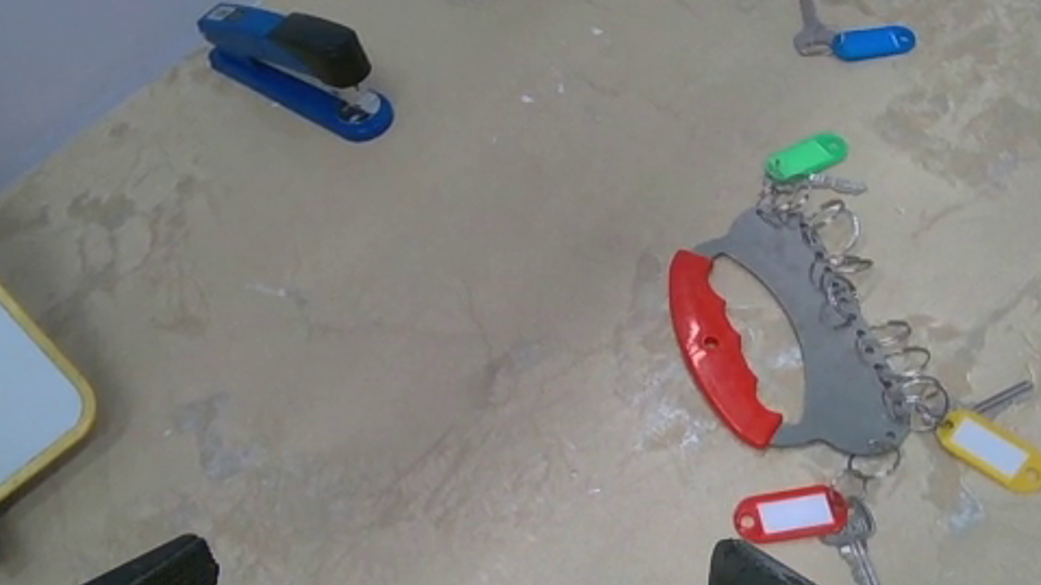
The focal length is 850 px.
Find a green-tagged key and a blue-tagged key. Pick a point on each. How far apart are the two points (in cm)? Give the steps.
Green-tagged key: pixel (816, 153), depth: about 46.5 cm
Blue-tagged key: pixel (855, 44), depth: about 49.6 cm
Gap in the image plane: about 8.3 cm
Depth gap = 49.6 - 46.5 = 3.1 cm
Distance = sqrt(gap in the image plane^2 + depth gap^2) = sqrt(8.3^2 + 3.1^2) = 8.9 cm
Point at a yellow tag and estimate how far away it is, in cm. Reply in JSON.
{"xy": [970, 436], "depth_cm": 37.7}
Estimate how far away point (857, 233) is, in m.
0.437
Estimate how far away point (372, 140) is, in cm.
52.2
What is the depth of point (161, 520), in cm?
41.6
